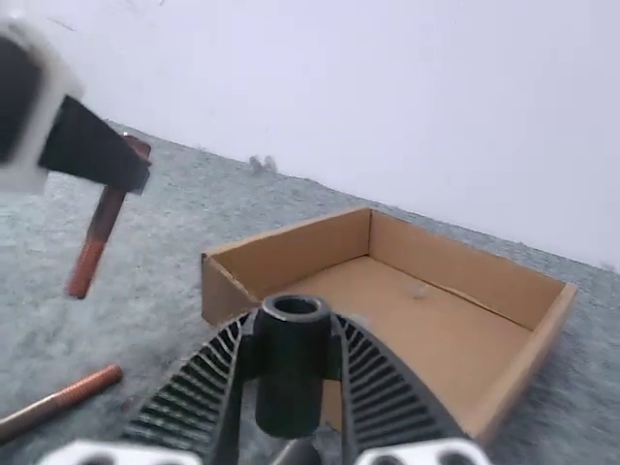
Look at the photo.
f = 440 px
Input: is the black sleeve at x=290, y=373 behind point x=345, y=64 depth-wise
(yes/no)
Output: no
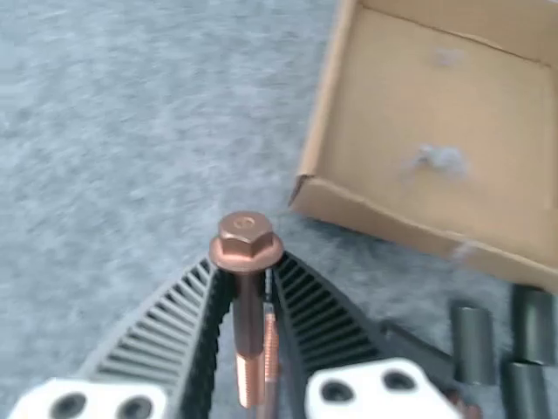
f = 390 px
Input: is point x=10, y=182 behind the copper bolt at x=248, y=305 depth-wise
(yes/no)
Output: yes
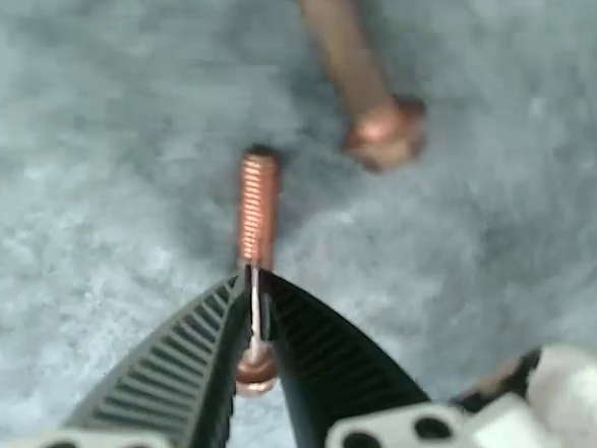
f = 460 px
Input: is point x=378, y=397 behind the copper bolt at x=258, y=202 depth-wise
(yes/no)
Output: no
